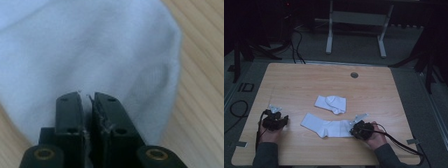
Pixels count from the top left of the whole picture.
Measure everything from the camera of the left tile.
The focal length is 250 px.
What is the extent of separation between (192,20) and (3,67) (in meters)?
0.096

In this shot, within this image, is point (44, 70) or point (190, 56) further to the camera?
point (190, 56)

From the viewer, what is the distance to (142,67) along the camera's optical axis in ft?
0.345

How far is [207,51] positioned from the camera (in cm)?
13.6

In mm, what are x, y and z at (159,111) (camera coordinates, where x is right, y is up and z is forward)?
(17, -11, 102)

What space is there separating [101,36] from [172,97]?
0.129ft

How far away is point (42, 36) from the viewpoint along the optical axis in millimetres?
100

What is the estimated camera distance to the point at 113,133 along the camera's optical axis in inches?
3.00

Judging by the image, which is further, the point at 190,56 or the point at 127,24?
the point at 190,56

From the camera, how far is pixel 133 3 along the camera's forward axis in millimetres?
112

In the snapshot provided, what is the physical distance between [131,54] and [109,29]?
0.014m

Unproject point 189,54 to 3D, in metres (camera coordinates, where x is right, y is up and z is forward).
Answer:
(0.036, 0.014, 0.133)

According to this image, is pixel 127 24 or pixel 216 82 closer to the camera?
pixel 127 24

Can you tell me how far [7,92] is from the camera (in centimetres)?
9.7

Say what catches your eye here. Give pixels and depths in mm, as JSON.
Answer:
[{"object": "flat sock", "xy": [76, 40], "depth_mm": 103}]

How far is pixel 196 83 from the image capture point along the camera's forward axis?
0.130 m

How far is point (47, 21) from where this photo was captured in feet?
0.337
